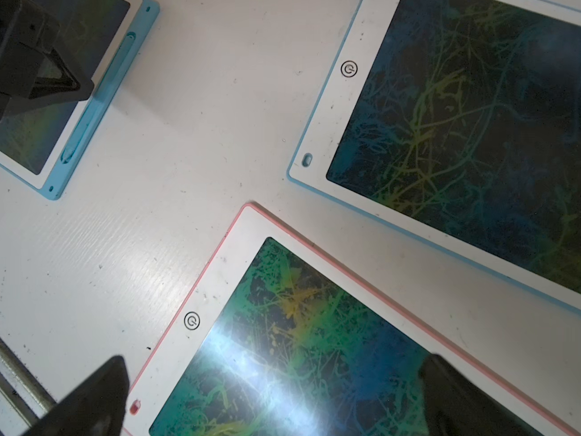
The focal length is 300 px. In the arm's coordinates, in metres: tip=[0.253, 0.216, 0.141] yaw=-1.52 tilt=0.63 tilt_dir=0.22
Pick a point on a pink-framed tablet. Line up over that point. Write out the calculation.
Pink-framed tablet: pixel (206, 279)
Where the gripper would land: (288, 309)
Gap right in the image ≈ -0.063 m
Gap up in the image ≈ 0.018 m
Image right, in the arm's axes = (cos(yaw), sin(yaw)) = (cos(-1.52), sin(-1.52)) = (0.051, -0.999)
Image up, in the arm's axes = (-sin(yaw), cos(yaw)) = (0.999, 0.051)
Move = gap right * image right + gap up * image up = -0.063 * (0.051, -0.999) + 0.018 * (0.999, 0.051) = (0.015, 0.064) m
Target = tip + move = (0.253, 0.216) + (0.015, 0.064) = (0.268, 0.280) m
Distance to move = sqrt(0.015^2 + 0.064^2) = 0.066 m
Lined up before moving (within 0.02 m)? 0.066 >= 0.02, so no
